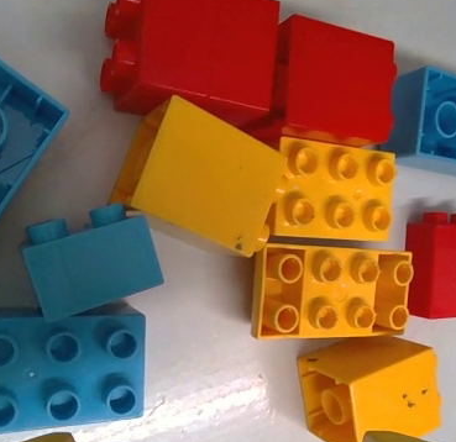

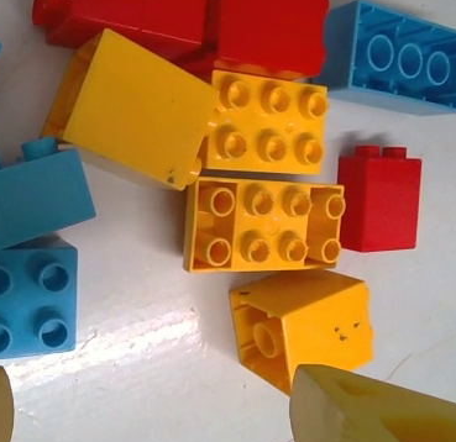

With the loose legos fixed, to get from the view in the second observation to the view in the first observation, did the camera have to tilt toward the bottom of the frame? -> no
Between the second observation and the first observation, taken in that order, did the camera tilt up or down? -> up
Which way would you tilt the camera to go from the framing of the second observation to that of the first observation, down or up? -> up
